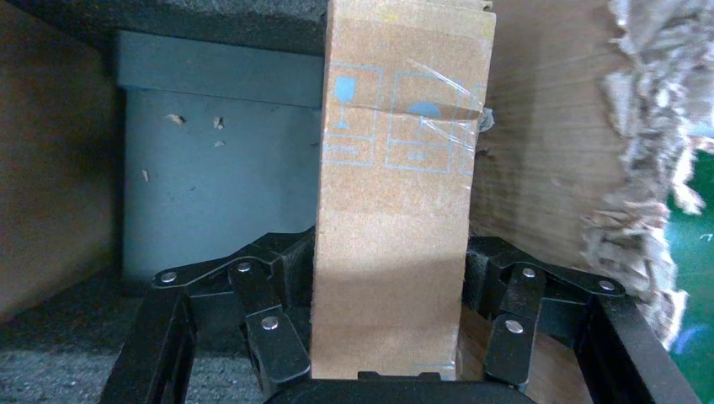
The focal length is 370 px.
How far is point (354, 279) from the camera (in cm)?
12.2
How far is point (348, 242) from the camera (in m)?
0.121
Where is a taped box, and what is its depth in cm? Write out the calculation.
Location: (373, 324)
Opposite edges: (320, 184), (470, 193)
Size in pixels = sqrt((470 - 320)^2 + (193 - 184)^2) = 150 px
Actual size ≈ 5.0 cm
Depth = focal length * actual size / size in pixels = 370 * 5.0 / 150 = 12.3 cm
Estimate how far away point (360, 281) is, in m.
0.122
